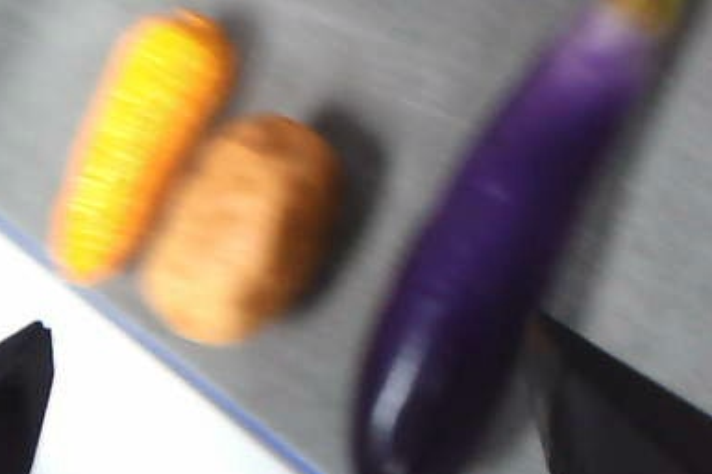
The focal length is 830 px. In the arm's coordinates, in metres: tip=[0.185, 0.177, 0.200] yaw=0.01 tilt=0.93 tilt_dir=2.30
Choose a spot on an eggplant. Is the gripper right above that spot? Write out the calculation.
Eggplant: pixel (478, 271)
Going straight down, the gripper lands at: (673, 368)
Error right in the picture ≈ -0.039 m
Error up in the picture ≈ 0.026 m
Picture right, in the arm's axes = (cos(yaw), sin(yaw)) = (cos(0.01), sin(0.01)) = (1.000, 0.010)
Picture up, in the arm's axes = (-sin(yaw), cos(yaw)) = (-0.010, 1.000)
Move = error right × picture right + error up × picture up = -0.039 × (1.000, 0.010) + 0.026 × (-0.010, 1.000) = (-0.039, 0.026) m
Target = tip + move = (0.185, 0.177) + (-0.039, 0.026) = (0.146, 0.203) m
Length of the move = √((-0.039)² + 0.026²) = 0.047 m
Lined up (within 0.02 m)? 0.047 ≥ 0.02, so no
